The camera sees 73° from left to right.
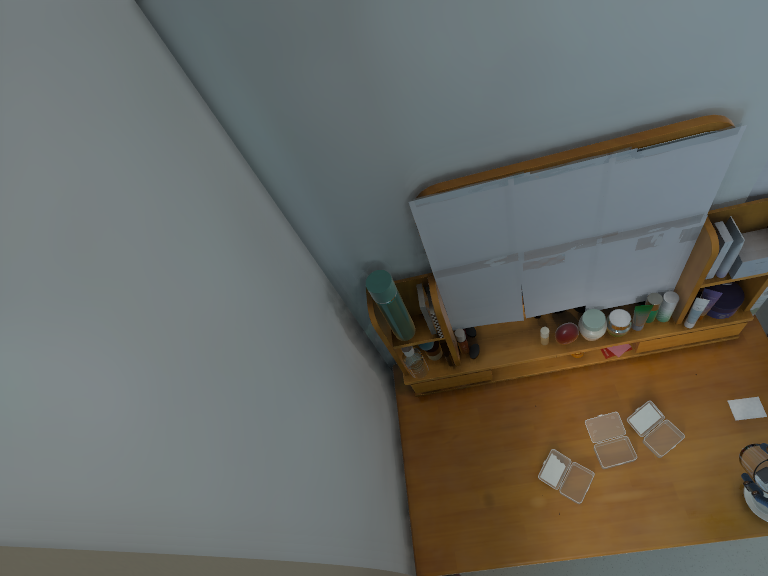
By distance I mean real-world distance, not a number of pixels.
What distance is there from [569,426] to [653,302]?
0.38m

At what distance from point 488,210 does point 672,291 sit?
0.61 meters

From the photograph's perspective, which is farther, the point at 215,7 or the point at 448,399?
the point at 448,399

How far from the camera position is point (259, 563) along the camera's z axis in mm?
527

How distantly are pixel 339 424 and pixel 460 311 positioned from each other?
1.397ft

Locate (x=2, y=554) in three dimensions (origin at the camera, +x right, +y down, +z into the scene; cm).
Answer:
(-20.3, 14.2, 27.5)

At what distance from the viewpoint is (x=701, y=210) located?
3.285 ft

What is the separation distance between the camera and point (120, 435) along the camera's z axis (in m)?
0.43

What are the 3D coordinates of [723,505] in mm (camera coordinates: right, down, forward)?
(783, 502, 1192)

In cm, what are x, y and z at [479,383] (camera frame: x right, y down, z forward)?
(27.1, 27.1, 146.7)

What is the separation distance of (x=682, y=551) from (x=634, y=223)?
1392 mm

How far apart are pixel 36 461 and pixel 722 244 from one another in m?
1.17

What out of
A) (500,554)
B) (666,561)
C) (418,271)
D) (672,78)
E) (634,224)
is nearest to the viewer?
(672,78)

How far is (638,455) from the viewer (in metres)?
1.29

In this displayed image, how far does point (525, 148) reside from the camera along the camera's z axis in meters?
0.87

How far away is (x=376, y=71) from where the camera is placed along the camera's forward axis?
72.0 cm

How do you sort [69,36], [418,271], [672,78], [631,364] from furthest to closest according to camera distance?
[631,364]
[418,271]
[672,78]
[69,36]

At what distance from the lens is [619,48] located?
2.381 feet

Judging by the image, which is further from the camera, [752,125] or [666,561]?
[666,561]

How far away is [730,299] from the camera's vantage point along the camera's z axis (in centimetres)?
125.3

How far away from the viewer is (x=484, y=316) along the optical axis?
1300 mm

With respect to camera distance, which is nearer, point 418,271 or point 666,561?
point 418,271

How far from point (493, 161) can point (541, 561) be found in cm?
95.3
